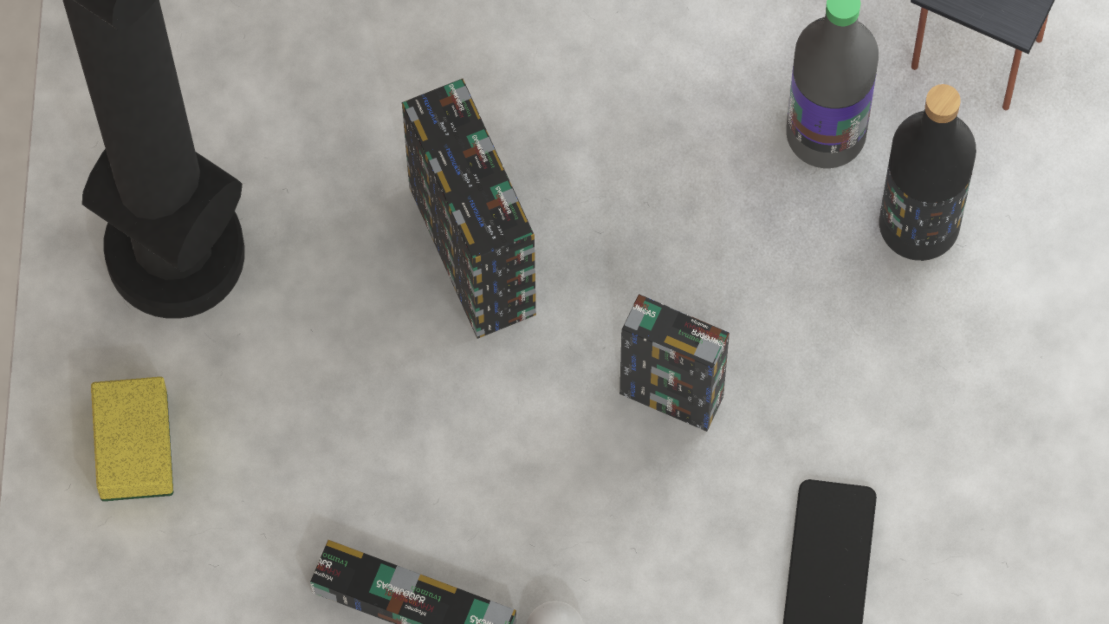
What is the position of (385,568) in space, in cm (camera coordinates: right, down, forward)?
(-15.3, 23.1, 428.6)

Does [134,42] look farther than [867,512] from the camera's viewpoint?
No

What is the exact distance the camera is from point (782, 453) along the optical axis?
171.72 inches

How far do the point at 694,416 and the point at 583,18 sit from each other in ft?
1.380

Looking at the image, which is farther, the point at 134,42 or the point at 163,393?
the point at 163,393

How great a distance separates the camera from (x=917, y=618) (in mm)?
4308

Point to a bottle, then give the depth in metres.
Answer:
(928, 178), 4.242 metres

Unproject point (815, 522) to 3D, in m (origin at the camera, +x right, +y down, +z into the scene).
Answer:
(0.238, 0.191, 4.331)

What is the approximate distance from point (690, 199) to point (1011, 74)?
1.052 ft

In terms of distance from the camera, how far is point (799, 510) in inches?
170.66

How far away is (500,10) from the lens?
14.803 ft

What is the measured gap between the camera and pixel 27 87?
5.514 m

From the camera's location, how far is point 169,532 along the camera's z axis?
4.338m

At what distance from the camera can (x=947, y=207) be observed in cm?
430.4

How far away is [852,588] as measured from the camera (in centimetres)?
430.9

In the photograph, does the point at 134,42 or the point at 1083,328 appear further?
the point at 1083,328

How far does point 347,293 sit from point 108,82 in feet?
1.789

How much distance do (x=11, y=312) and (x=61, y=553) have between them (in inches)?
44.22
